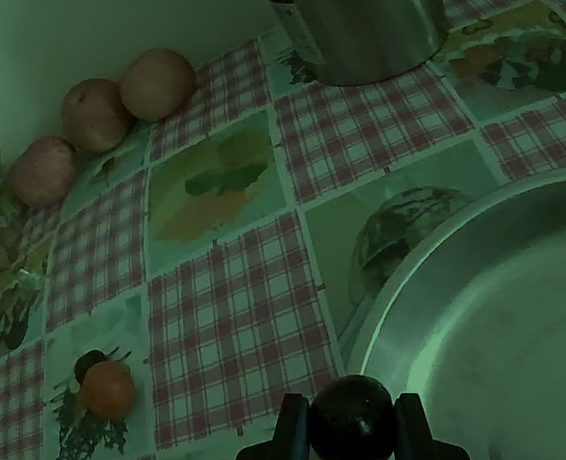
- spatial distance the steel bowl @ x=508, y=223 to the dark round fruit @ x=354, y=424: 14cm
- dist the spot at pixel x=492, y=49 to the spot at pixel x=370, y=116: 11cm
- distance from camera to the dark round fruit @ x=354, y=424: 10cm
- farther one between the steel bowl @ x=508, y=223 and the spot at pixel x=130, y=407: the spot at pixel x=130, y=407
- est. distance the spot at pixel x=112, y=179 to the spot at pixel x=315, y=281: 26cm
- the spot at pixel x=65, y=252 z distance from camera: 40cm
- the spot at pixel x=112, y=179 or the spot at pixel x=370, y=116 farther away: the spot at pixel x=112, y=179
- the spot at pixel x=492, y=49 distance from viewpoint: 30cm
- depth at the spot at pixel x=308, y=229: 28cm
